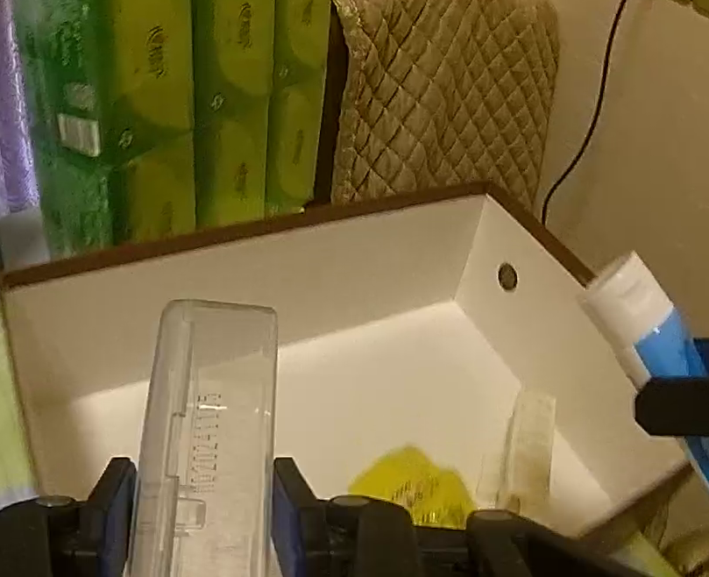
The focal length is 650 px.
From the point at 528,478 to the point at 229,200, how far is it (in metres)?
0.308

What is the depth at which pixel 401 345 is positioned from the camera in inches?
19.64

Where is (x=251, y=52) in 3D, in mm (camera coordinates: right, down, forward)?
(-68, -171, 450)

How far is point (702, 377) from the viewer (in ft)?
0.584

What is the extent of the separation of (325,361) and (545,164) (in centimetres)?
62.6

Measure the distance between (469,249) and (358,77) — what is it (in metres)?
0.228

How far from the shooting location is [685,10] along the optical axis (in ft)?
2.242

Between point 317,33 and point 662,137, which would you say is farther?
point 662,137

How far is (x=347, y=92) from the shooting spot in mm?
629

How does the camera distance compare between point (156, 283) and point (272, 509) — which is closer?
point (272, 509)

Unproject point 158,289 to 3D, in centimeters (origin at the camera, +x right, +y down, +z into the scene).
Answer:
(-11.6, 0.0, 37.7)

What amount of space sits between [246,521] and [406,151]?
63.6 cm

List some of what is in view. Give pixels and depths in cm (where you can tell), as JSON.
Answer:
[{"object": "tube", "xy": [661, 355], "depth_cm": 19.6}, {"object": "clear plastic case", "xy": [205, 460]}]

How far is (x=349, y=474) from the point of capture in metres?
0.401

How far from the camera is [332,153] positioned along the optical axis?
66.8 cm

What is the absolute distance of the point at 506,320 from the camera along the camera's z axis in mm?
488

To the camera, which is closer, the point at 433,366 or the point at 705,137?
the point at 433,366

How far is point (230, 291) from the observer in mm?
409
